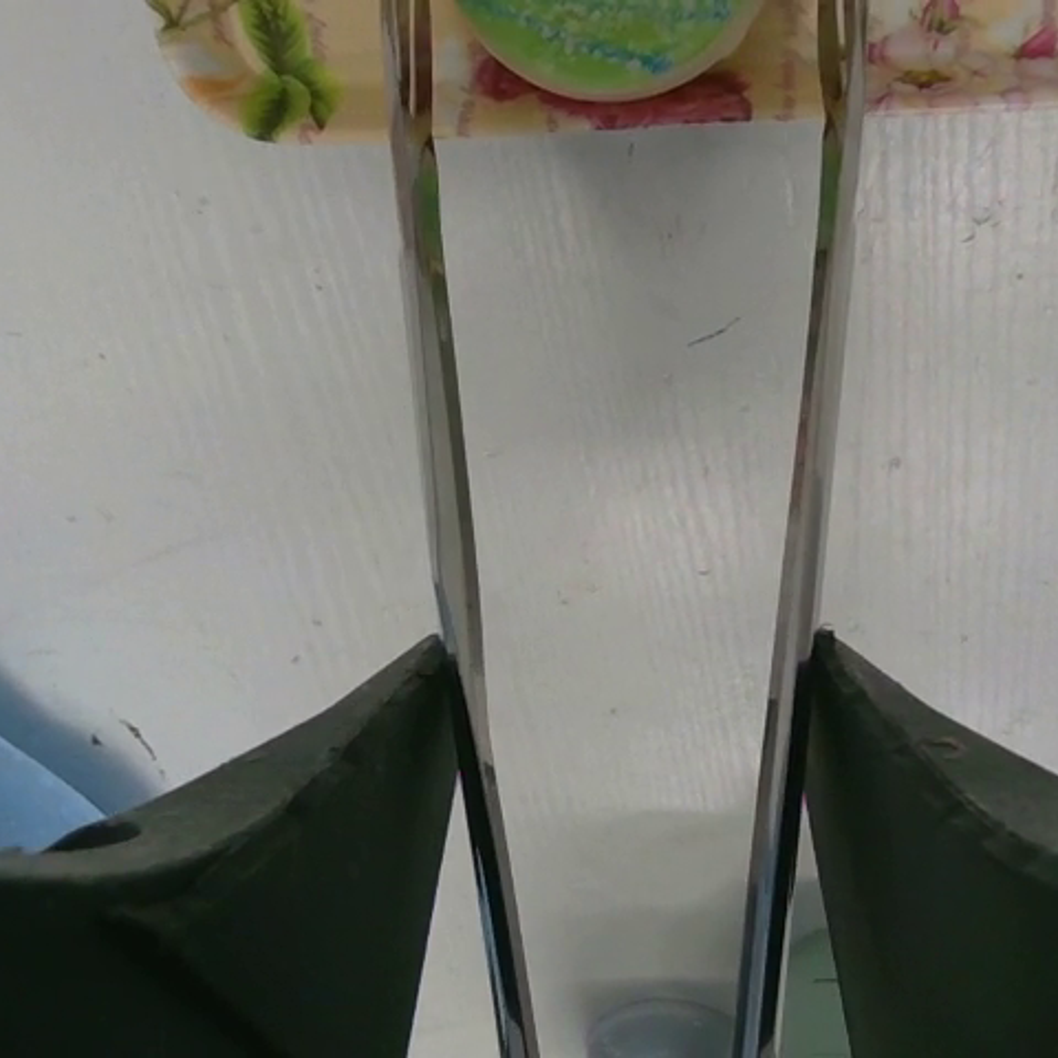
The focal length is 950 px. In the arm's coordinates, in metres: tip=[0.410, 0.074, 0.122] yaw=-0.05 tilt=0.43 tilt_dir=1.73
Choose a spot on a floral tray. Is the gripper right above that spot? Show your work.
Floral tray: pixel (274, 60)
Going straight down, the gripper lands at: (672, 425)
Gap right in the image: about -0.088 m
Gap up in the image: about 0.085 m
Image right, in the arm's axes = (cos(yaw), sin(yaw)) = (cos(-0.05), sin(-0.05)) = (0.999, -0.050)
Image up, in the arm's axes = (-sin(yaw), cos(yaw)) = (0.050, 0.999)
Move = gap right * image right + gap up * image up = -0.088 * (0.999, -0.050) + 0.085 * (0.050, 0.999) = (-0.084, 0.089) m
New position = tip + move = (0.410, 0.074) + (-0.084, 0.089) = (0.326, 0.163) m
Length of the move = sqrt((-0.084)^2 + 0.089^2) = 0.122 m
Lined up (within 0.02 m)? 0.122 >= 0.02, so no
